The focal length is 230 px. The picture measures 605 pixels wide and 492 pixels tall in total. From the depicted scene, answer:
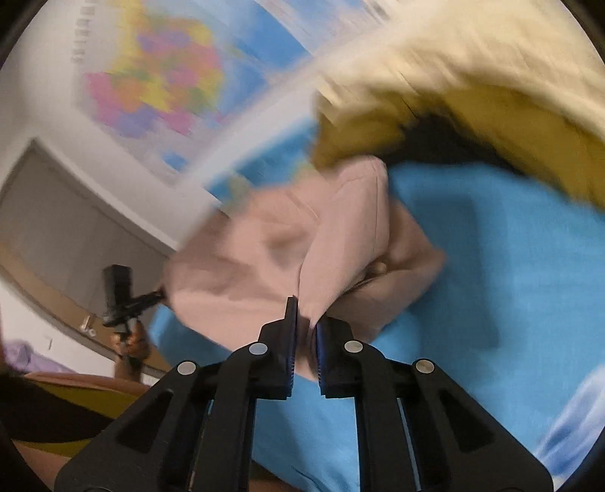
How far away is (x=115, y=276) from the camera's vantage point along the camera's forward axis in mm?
331

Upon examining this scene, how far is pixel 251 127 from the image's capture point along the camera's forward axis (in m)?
0.463

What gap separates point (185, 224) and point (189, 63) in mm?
900

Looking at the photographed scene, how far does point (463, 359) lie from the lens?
129mm

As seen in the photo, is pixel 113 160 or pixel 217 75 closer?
pixel 217 75

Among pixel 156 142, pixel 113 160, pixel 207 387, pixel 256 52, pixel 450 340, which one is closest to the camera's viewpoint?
pixel 207 387

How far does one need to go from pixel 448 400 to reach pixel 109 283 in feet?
1.600

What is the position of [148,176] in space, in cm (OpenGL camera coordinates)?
(-63.7, 29.1, -77.9)

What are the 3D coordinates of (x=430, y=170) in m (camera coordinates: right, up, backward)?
(0.140, 0.083, -0.217)

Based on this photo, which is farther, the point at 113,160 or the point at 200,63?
the point at 113,160

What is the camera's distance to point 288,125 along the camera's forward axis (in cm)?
43.0

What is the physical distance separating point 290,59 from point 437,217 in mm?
332

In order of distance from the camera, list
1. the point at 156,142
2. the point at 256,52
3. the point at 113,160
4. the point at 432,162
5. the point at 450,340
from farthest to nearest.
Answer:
the point at 113,160, the point at 156,142, the point at 256,52, the point at 432,162, the point at 450,340

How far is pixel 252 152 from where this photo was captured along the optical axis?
0.537 m

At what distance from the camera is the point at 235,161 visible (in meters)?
0.583

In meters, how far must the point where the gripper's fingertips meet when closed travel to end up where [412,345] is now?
0.106

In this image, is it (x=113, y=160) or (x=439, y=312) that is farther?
(x=113, y=160)

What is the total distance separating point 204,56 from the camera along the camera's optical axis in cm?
31.0

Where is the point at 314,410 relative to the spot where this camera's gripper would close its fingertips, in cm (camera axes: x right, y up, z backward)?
(1.0, -11.5, -4.8)

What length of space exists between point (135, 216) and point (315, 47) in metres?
1.490

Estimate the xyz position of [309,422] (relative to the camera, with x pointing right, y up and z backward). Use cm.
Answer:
(0.7, -16.4, -17.2)

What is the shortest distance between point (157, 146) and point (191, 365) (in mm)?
778

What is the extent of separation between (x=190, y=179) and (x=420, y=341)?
0.805 m

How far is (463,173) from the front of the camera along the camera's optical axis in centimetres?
18.6

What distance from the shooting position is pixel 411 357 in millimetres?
158

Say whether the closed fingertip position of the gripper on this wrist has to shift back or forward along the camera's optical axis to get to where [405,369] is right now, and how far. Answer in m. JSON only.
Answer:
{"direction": "back", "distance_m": 0.063}

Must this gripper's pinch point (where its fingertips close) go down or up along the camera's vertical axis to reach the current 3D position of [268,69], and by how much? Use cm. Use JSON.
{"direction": "up", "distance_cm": 34.9}
